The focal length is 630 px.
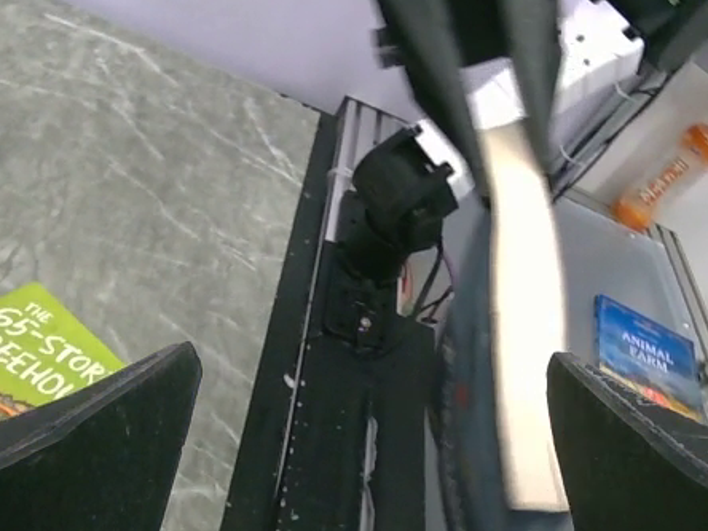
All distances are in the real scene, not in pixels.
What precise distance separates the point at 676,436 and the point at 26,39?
72.8 cm

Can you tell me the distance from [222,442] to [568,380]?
14.84 inches

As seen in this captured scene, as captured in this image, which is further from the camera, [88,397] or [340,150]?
[340,150]

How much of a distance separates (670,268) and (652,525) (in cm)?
94.3

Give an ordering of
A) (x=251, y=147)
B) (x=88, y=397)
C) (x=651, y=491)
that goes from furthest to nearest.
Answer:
(x=251, y=147) > (x=88, y=397) > (x=651, y=491)

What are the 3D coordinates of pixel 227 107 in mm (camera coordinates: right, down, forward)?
(-142, -177, 720)

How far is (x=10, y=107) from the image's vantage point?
58.6 centimetres

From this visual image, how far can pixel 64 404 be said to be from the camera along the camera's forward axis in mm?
106

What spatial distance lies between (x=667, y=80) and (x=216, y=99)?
53.5 cm

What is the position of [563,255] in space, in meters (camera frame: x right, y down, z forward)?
(0.279, -0.012, 0.815)

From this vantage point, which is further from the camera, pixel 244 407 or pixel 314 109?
pixel 314 109

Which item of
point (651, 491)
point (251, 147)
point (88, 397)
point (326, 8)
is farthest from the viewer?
point (326, 8)

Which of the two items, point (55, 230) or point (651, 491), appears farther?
point (55, 230)

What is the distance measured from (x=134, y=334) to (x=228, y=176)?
0.716ft

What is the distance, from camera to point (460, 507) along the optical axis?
19.7 centimetres

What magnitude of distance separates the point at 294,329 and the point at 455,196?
183 mm

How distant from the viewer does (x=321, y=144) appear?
752 millimetres

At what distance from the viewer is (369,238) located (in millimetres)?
588

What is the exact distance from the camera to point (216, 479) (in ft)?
1.446

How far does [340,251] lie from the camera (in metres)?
0.627

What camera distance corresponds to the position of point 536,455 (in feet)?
0.522

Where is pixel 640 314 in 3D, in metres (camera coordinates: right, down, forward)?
(0.375, 0.065, 0.793)

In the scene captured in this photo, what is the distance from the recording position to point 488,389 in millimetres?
186
